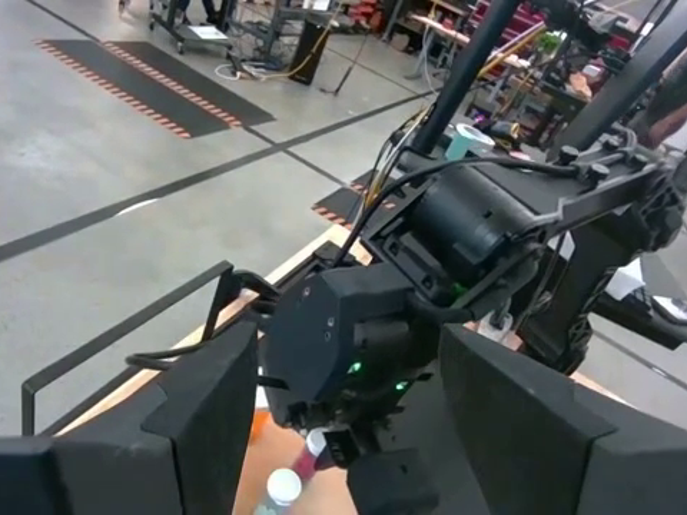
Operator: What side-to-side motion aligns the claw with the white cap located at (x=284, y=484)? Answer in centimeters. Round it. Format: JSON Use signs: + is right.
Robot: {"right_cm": -3}
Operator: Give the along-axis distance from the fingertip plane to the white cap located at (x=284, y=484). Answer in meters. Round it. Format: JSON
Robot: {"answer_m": 0.18}
